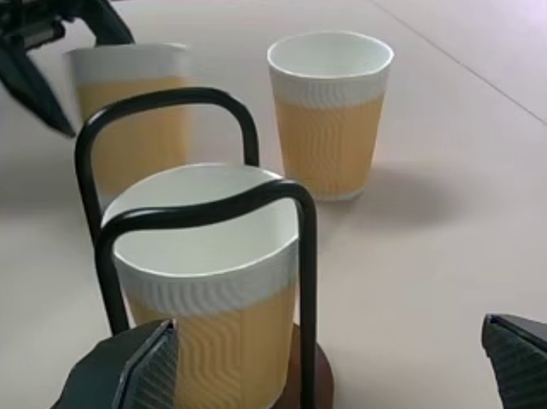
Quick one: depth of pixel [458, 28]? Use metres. 0.693 metres.
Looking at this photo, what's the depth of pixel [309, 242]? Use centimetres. 22.2 centimetres.
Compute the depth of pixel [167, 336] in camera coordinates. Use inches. 3.8 inches.
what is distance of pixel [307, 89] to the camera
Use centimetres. 38.3 centimetres.
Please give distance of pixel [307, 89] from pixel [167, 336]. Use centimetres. 30.1 centimetres.
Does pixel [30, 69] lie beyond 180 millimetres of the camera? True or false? True.
